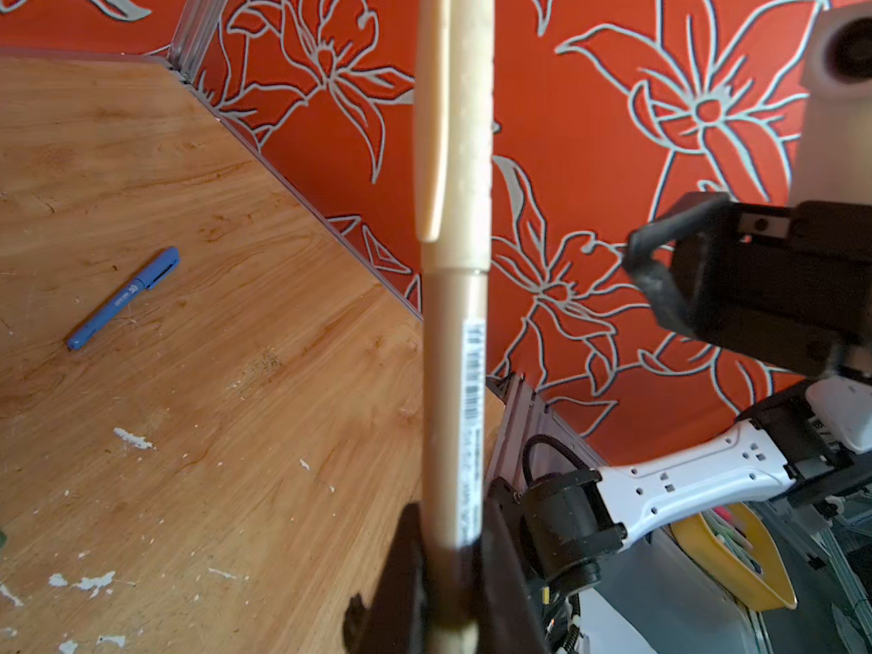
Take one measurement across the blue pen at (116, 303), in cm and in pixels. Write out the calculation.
Physical span ≈ 12.8 cm
Endpoints: (67, 345), (178, 252)
Apparent span = √((178 − 67)² + (345 − 252)²) = 145 px
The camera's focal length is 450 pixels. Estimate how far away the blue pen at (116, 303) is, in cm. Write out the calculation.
Distance = focal length × physical span ÷ apparent span = 450 × 12.8 ÷ 145 = 39.7 cm
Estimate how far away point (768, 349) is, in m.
0.199
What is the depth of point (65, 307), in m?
0.375
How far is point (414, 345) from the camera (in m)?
0.638
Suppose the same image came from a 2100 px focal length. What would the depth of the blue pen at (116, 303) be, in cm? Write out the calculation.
Distance = focal length × physical span ÷ apparent span = 2100 × 12.8 ÷ 145 = 185.4 cm
